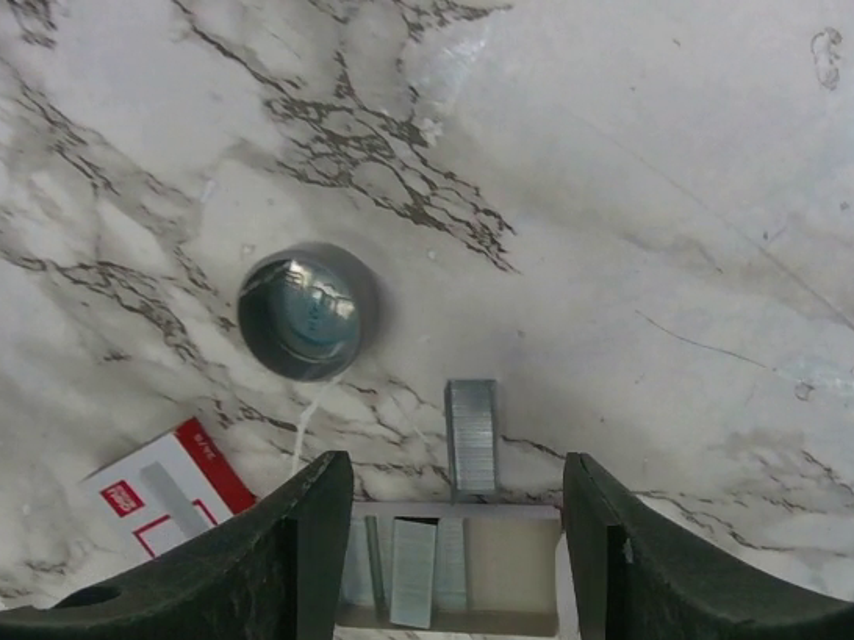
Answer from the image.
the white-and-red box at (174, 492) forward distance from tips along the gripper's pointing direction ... 17 mm
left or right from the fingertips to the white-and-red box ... Left
